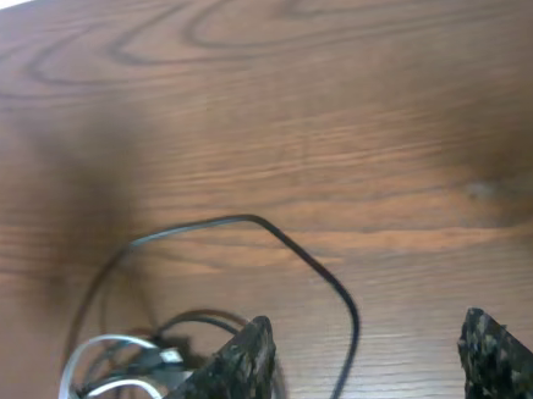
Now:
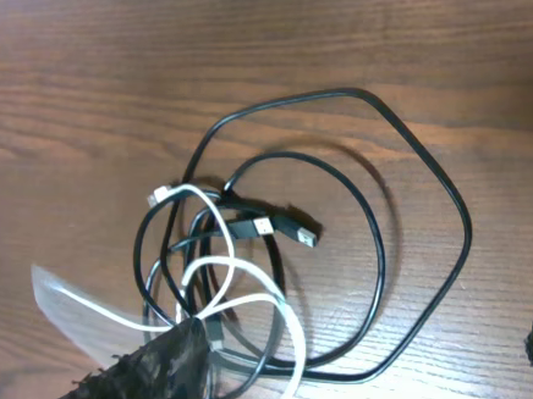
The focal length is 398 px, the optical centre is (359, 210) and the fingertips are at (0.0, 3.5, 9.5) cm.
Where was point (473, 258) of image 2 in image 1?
[395, 344]
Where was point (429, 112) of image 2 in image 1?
[347, 221]
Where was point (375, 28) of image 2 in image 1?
[297, 156]
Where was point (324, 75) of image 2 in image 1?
[258, 197]
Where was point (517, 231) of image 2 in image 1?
[429, 316]
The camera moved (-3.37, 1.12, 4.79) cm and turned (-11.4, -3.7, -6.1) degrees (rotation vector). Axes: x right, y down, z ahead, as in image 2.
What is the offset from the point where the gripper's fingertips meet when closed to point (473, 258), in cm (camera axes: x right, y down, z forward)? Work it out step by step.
In image 1: (395, 344)
Lens distortion: small
With the camera's turn undone = (395, 344) rotated by (11.4, 3.7, 6.1) degrees = (409, 265)
Shift in x = 409 - 473 = -64 px
Pixels from centre = 409 - 359 = 50 px
Depth = (focal length × move right - pixels from centre × move ahead) / shift = (398 × (-3.37) - 50 × 4.79) / (-64) = (-1341.26 - 239.5) / (-64) = -1580.76 / (-64) = 24.7 cm
Right of the camera = (x - centre x) × depth / focal length = (473 - 359) × 24.7 / 398 = 7.1 cm
Down from the camera = (y - centre y) × depth / focal length = (258 - 210) × 24.7 / 398 = 3.0 cm
Offset = (right, down, depth) - fingertips = (7.1, 3.0, 24.7) - (0.0, 3.5, 9.5) = (7.1, -0.5, 15.2) cm
Between the fingers? no
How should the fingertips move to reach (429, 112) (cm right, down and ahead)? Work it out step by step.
In image 1: (347, 221)
Lens distortion: small
With the camera's turn undone = (347, 221) rotated by (11.4, 3.7, 6.1) degrees = (376, 141)
Shift in x = 376 - 429 = -53 px
Pixels from centre = 376 - 359 = 17 px
Depth = (focal length × move right - pixels from centre × move ahead) / shift = (398 × (-3.37) - 17 × 4.79) / (-53) = (-1341.26 - 81.43) / (-53) = -1422.69 / (-53) = 26.8 cm
Right of the camera = (x - centre x) × depth / focal length = (429 - 359) × 26.8 / 398 = 4.7 cm
Down from the camera = (y - centre y) × depth / focal length = (112 - 210) × 26.8 / 398 = -6.6 cm
Offset = (right, down, depth) - fingertips = (4.7, -6.6, 26.8) - (0.0, 3.5, 9.5) = (4.7, -10.1, 17.3) cm
Between the fingers? no
